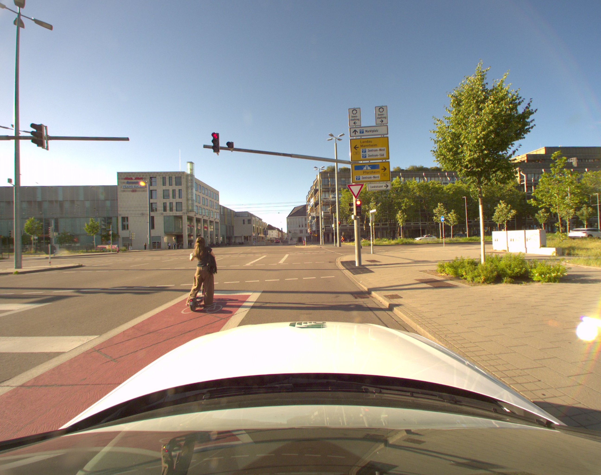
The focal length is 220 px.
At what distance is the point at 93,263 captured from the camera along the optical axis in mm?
15969

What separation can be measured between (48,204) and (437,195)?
10390cm

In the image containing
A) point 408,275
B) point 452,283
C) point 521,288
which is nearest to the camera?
point 521,288

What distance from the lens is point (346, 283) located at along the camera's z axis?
24.0 ft

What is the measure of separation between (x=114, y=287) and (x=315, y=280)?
6663 mm

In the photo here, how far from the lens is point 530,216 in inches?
2846

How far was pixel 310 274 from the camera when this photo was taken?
9.06 m

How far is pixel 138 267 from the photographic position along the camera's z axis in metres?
13.0

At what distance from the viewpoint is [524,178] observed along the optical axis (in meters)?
59.5

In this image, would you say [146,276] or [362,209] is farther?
[362,209]

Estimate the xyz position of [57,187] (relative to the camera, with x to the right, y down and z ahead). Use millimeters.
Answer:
(-65118, -12514, 59280)

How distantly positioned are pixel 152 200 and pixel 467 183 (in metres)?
71.4

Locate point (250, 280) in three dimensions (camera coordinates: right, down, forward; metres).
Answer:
(-1.96, 1.57, 8.09)

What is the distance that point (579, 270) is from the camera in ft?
23.0

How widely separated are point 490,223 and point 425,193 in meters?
32.5

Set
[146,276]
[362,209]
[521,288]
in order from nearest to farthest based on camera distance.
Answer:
[521,288] < [146,276] < [362,209]

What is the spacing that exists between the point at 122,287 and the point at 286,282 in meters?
5.22

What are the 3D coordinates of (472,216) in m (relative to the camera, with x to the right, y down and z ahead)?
(44.45, -5.09, 59.51)

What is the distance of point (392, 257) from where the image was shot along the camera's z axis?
1426 centimetres

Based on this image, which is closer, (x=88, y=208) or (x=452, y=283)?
(x=452, y=283)

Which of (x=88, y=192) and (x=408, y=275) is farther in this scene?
(x=88, y=192)

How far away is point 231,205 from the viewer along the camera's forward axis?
33.8 m

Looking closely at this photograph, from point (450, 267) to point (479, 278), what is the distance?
1.16 meters
